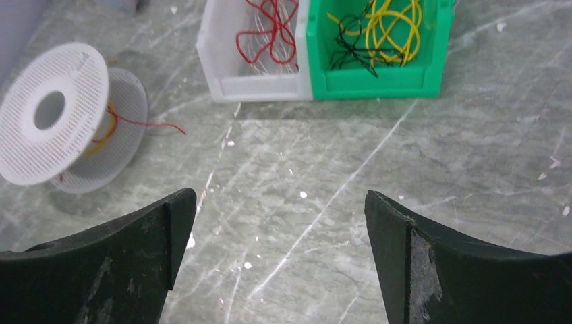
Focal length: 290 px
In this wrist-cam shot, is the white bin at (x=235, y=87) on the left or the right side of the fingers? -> The answer is left.
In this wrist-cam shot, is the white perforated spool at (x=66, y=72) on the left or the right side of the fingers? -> The answer is left.
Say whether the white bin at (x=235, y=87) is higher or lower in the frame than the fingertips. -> In the frame, the white bin at (x=235, y=87) appears higher than the fingertips.
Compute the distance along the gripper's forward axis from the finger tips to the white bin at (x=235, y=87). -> 7.6in ahead.
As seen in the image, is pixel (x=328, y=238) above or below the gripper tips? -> In the image, pixel (x=328, y=238) is below the gripper tips.
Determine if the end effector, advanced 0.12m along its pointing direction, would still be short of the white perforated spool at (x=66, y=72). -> yes
